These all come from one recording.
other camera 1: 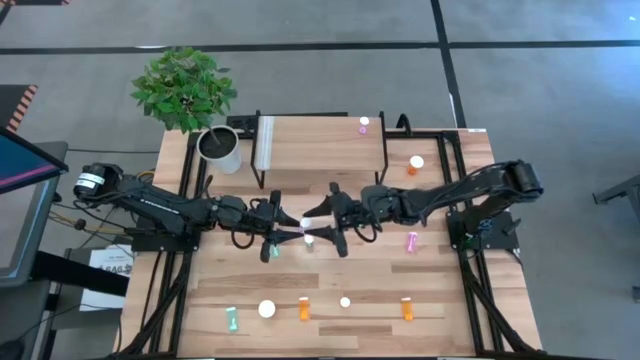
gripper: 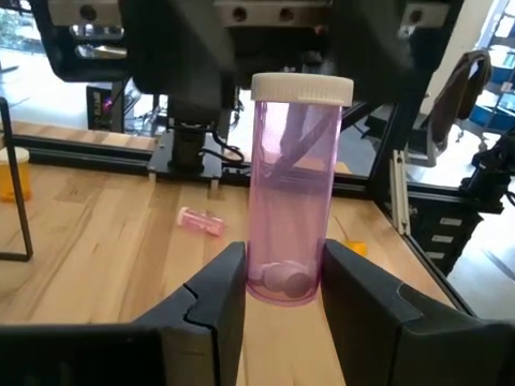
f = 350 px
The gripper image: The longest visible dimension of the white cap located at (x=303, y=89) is 2.4 centimeters.
